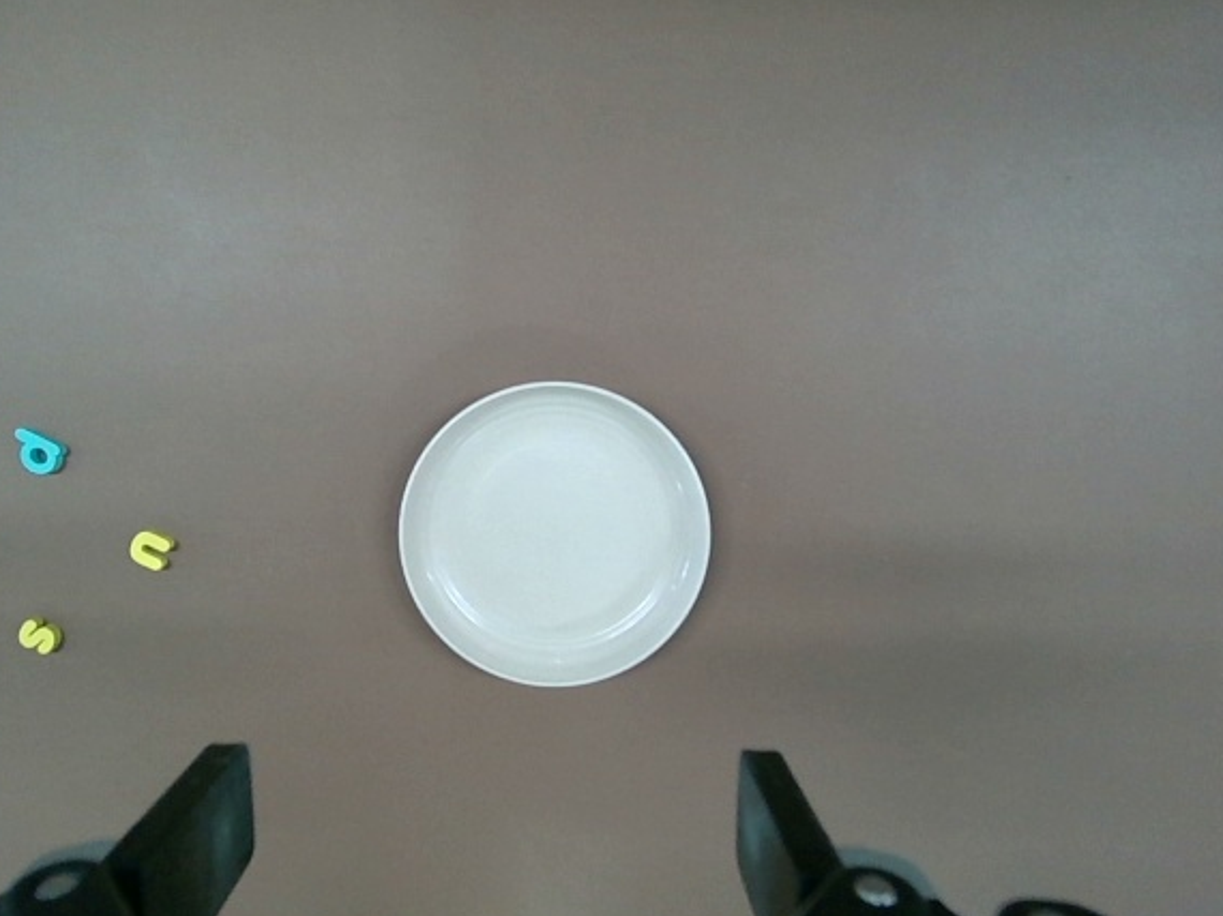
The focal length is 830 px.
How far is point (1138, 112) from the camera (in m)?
0.509
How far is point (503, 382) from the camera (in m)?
0.540
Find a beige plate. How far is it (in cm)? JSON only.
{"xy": [554, 533], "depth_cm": 54.7}
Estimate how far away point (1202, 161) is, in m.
0.512
